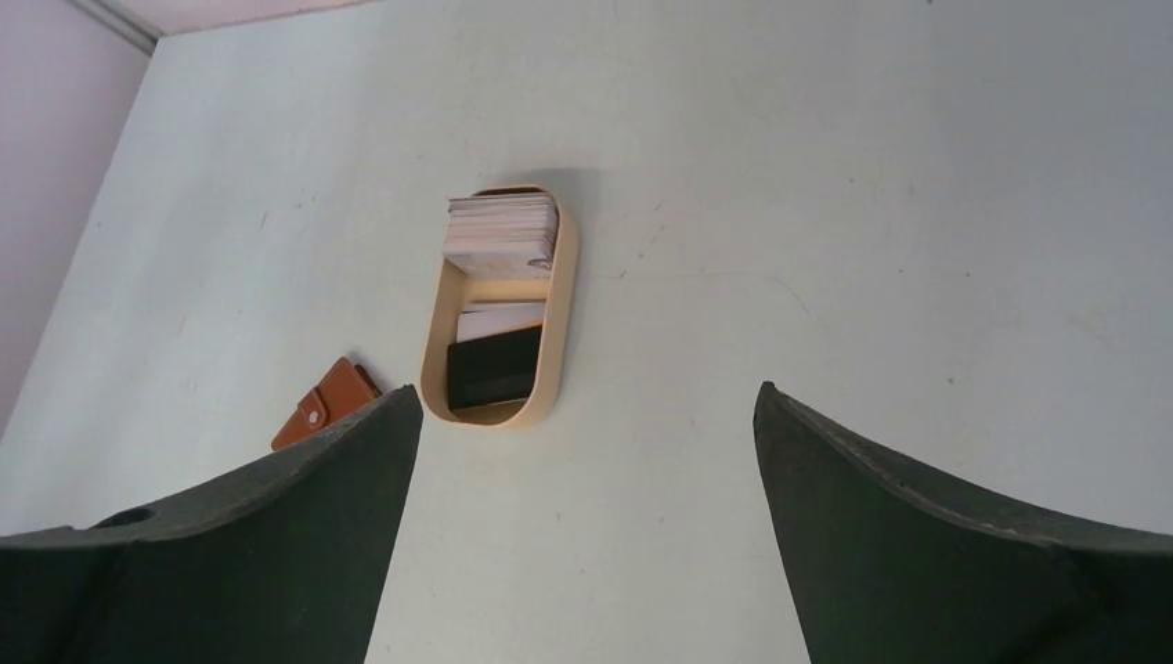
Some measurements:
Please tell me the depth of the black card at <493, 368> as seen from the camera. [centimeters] The distance between the lens and the black card at <493, 368> is 45.8 centimeters.
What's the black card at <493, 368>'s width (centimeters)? The black card at <493, 368> is approximately 5.4 centimeters in width.
